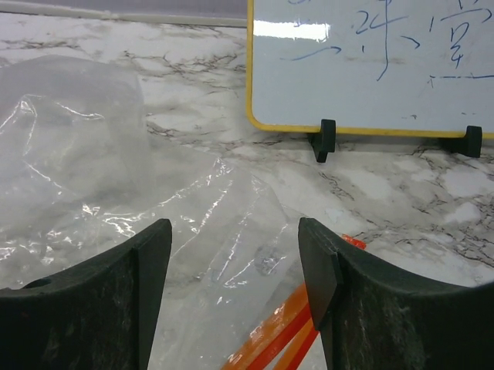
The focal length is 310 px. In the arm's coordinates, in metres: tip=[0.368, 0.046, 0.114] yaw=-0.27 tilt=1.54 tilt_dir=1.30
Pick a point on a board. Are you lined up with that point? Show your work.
Board: pixel (381, 67)
Where the gripper would land if it went straight down: (232, 292)
Error right in the picture ≈ 0.146 m
Error up in the picture ≈ 0.201 m
Picture right, in the arm's axes = (cos(yaw), sin(yaw)) = (cos(-0.27), sin(-0.27)) = (0.964, -0.267)
Picture up, in the arm's axes = (-sin(yaw), cos(yaw)) = (0.267, 0.964)
Move = error right × picture right + error up × picture up = 0.146 × (0.964, -0.267) + 0.201 × (0.267, 0.964) = (0.194, 0.155) m
Goal = tip + move = (0.368, 0.046) + (0.194, 0.155) = (0.562, 0.201) m
Length of the move = √(0.194² + 0.155²) = 0.248 m
Lined up (within 0.02 m)? 0.248 ≥ 0.02, so no
